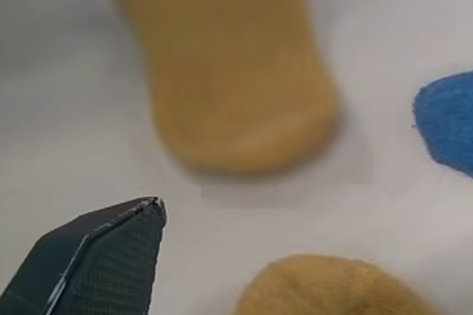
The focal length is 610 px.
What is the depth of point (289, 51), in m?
0.263
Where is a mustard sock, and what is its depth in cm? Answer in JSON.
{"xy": [243, 97], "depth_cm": 24.1}
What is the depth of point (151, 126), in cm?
23.4
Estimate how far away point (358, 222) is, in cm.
21.3
